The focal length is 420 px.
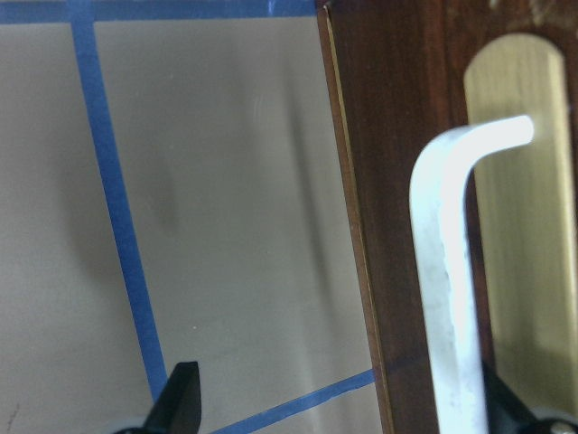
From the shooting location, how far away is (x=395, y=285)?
0.792ft

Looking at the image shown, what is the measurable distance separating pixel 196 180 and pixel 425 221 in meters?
0.145

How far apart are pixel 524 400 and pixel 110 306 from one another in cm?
19.2

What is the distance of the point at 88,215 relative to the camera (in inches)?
8.36

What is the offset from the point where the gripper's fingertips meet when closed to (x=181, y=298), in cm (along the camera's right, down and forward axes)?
(-7.4, -1.3, 7.4)

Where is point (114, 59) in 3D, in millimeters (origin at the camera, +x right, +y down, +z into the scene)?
(-89, -80, 211)

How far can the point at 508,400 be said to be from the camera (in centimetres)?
11.5

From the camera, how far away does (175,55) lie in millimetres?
223

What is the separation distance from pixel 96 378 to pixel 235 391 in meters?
0.078

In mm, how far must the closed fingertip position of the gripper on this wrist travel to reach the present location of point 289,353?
108

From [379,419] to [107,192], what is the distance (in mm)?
235

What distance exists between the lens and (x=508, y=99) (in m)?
0.134

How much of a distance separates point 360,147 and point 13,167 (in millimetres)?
178

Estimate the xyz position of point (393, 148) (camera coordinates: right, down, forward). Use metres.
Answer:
(0.052, -0.036, 0.214)

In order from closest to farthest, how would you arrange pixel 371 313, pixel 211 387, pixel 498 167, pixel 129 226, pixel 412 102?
pixel 498 167 → pixel 412 102 → pixel 129 226 → pixel 211 387 → pixel 371 313

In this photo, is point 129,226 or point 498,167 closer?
point 498,167

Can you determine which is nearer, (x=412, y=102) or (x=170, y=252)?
(x=412, y=102)

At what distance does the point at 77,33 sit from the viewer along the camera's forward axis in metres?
0.204

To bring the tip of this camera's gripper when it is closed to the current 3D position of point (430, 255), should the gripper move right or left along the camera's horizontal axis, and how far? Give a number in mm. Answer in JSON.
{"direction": "right", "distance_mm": 28}

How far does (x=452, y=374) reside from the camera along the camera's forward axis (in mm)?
122

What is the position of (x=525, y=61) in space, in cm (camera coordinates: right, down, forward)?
(7.2, -4.8, 12.9)

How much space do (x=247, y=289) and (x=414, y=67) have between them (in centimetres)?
15.0

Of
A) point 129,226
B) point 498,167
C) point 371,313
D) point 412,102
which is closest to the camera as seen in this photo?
point 498,167

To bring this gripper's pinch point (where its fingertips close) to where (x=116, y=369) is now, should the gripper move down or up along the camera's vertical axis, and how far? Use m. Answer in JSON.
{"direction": "down", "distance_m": 0.023}

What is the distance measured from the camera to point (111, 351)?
8.74 inches

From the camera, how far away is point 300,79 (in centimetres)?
25.1
